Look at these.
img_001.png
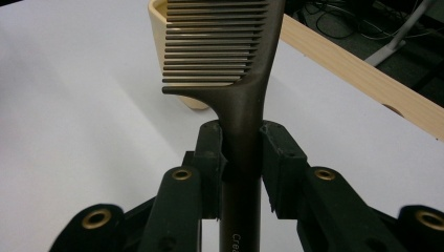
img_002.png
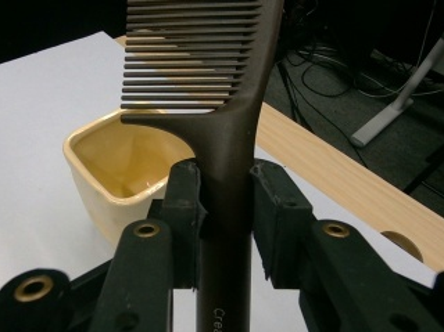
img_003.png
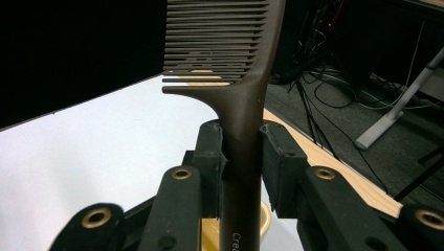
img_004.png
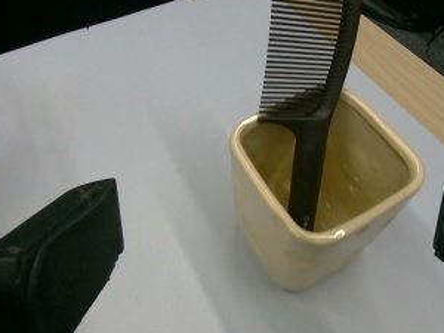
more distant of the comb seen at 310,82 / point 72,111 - Point 72,111.
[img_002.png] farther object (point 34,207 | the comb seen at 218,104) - Point 34,207.
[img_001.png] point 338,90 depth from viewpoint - 12.5 inches.
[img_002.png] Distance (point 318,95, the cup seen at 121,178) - 57.1 inches.
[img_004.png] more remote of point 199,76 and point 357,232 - Point 199,76.
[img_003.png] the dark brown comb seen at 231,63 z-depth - 3.4 inches.
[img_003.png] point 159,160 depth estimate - 13.8 inches.
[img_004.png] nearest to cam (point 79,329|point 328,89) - Point 328,89.
